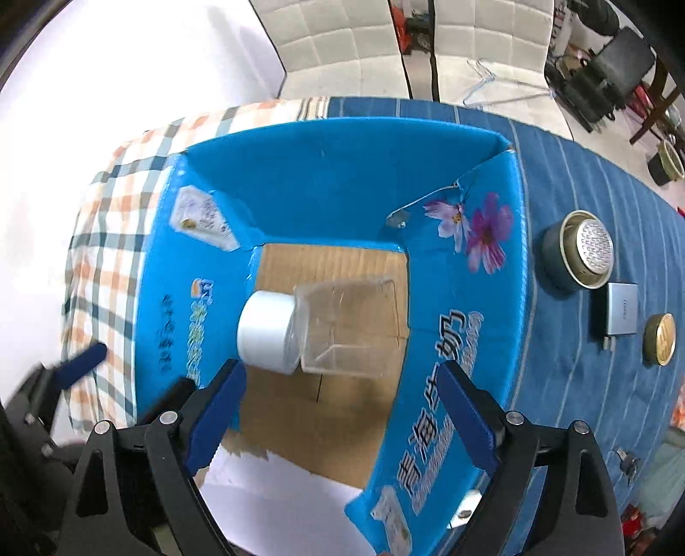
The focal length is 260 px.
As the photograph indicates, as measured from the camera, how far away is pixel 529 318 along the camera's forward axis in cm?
19.4

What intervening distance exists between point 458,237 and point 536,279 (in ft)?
0.366

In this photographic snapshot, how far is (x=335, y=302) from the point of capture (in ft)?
0.776

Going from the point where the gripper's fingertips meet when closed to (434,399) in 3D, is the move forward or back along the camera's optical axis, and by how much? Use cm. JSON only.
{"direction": "forward", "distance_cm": 3.8}

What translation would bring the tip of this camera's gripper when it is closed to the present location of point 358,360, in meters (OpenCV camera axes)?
(0.015, 0.026, 0.100)

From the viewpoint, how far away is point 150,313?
175 mm

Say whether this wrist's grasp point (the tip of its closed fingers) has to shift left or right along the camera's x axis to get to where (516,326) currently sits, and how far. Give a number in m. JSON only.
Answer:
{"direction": "right", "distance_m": 0.083}

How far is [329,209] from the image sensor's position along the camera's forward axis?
19.5 cm

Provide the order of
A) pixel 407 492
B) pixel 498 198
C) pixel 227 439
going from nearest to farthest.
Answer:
pixel 498 198
pixel 407 492
pixel 227 439

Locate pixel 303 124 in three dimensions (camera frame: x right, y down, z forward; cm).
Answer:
(-2.2, -9.9, 13.4)

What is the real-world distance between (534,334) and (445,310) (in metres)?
0.110

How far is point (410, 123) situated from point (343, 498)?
1.059 feet

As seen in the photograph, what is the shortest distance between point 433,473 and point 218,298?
23.0 centimetres

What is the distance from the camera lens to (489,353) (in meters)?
0.122

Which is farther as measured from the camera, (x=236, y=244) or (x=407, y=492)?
(x=236, y=244)

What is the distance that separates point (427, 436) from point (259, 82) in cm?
117.7

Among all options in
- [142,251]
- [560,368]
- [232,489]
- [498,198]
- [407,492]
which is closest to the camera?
[498,198]

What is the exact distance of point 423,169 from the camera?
0.461ft

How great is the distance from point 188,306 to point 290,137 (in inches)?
6.39

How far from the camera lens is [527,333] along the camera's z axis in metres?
0.194

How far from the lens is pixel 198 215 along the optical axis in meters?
0.198

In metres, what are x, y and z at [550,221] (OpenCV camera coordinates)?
(0.208, -0.068, 0.192)

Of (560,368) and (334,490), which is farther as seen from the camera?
(334,490)

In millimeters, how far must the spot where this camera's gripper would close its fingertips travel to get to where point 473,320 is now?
81

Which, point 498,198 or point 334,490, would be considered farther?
point 334,490

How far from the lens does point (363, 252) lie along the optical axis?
0.231 meters

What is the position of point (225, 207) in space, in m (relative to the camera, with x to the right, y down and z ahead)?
(-0.104, -0.075, 0.213)
